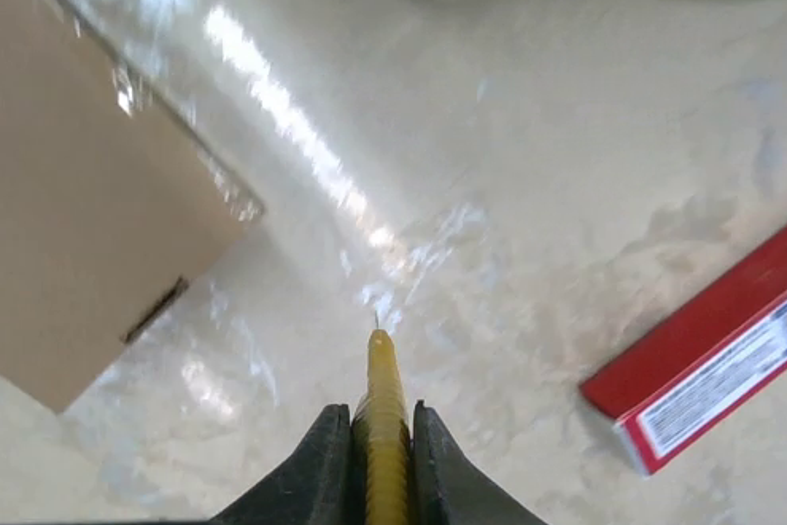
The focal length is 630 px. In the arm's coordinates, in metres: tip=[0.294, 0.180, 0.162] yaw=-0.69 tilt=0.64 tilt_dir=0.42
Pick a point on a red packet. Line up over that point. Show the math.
Red packet: at (741, 338)
Where the gripper would land: (370, 398)
Offset right in the picture: about 0.234 m
Offset up in the picture: about -0.037 m (as if seen from straight overhead; perspective puts the point's pixel above the landing spot)
Picture right, in the arm's axes = (cos(yaw), sin(yaw)) = (cos(-0.69), sin(-0.69)) = (0.771, -0.637)
Picture up, in the arm's axes = (-sin(yaw), cos(yaw)) = (0.637, 0.771)
Move = offset right * picture right + offset up * picture up = 0.234 * (0.771, -0.637) + (-0.037) * (0.637, 0.771) = (0.157, -0.178) m
Target = tip + move = (0.294, 0.180) + (0.157, -0.178) = (0.451, 0.002) m
Length of the move = sqrt(0.157^2 + (-0.178)^2) = 0.237 m
Already lined up (within 0.02 m)? 0.237 >= 0.02, so no
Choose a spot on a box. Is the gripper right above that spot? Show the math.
Box: at (26, 186)
Where the gripper would land: (370, 398)
Offset right in the picture: about -0.085 m
Offset up in the picture: about 0.048 m
Picture right, in the arm's axes = (cos(yaw), sin(yaw)) = (cos(-0.69), sin(-0.69)) = (0.771, -0.637)
Picture up, in the arm's axes = (-sin(yaw), cos(yaw)) = (0.637, 0.771)
Move = offset right * picture right + offset up * picture up = -0.085 * (0.771, -0.637) + 0.048 * (0.637, 0.771) = (-0.035, 0.091) m
Target = tip + move = (0.294, 0.180) + (-0.035, 0.091) = (0.259, 0.271) m
Length of the move = sqrt((-0.035)^2 + 0.091^2) = 0.097 m
Lined up (within 0.02 m)? 0.097 >= 0.02, so no
